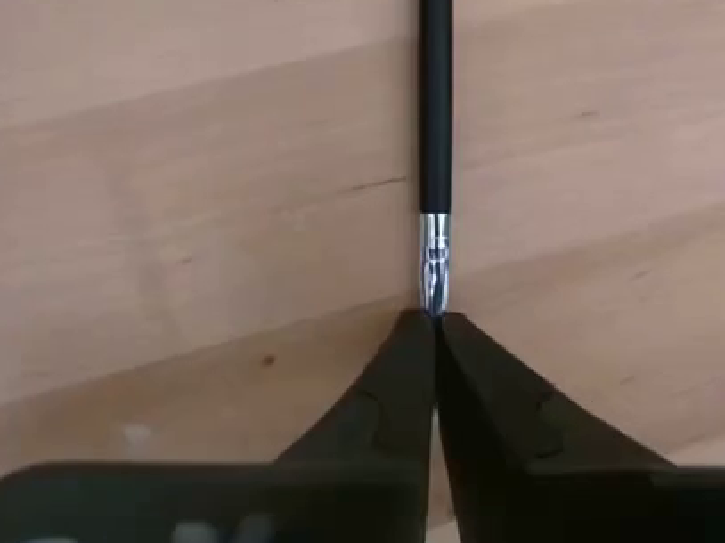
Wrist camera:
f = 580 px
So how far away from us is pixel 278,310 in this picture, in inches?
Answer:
4.0 inches
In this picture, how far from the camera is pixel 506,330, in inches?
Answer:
4.2 inches
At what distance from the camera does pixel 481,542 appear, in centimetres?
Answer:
7.3 centimetres
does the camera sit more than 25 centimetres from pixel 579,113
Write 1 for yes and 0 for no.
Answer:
0
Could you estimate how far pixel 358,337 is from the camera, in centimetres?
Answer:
10.4 centimetres
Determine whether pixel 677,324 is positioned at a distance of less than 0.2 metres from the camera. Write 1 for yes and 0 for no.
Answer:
1
